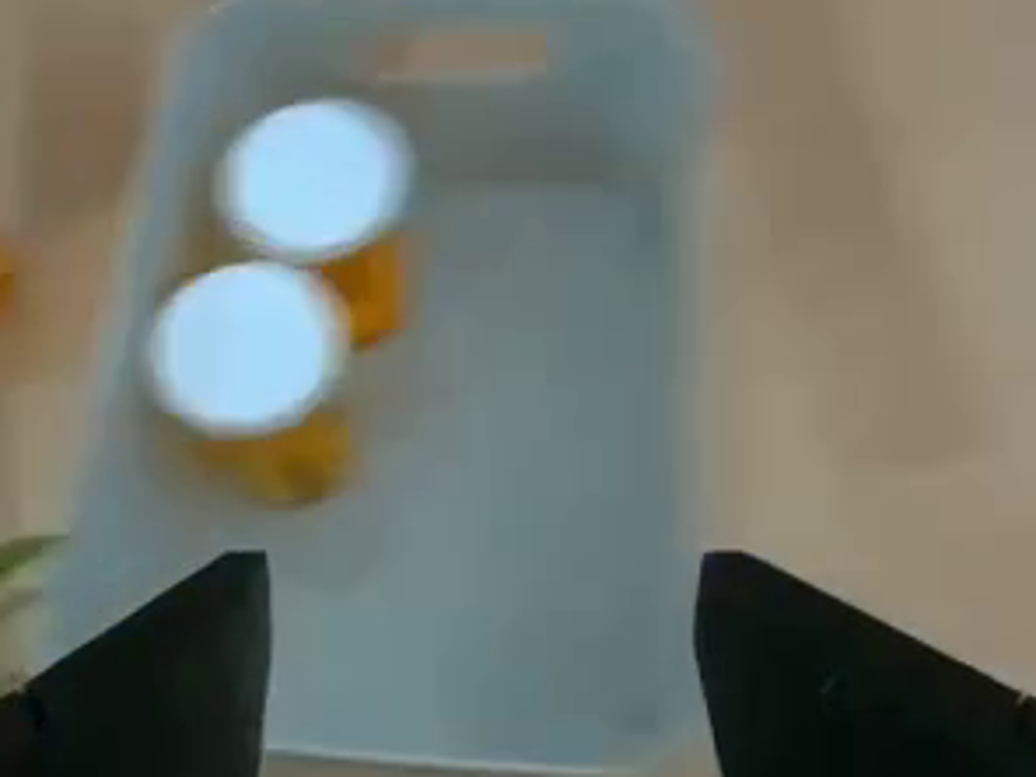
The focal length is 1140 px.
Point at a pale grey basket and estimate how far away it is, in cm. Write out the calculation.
Position in the image: (484, 579)
Edges: (104, 371), (692, 381)
Size in pixels = sqrt((692 - 104)**2 + (381 - 371)**2) = 588 px
Real size ~ 15.4 cm
Distance = focal length * real size / size in pixels = 1140 * 15.4 / 588 = 29.9 cm
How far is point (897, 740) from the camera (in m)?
0.070
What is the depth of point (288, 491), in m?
0.298
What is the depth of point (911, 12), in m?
0.355
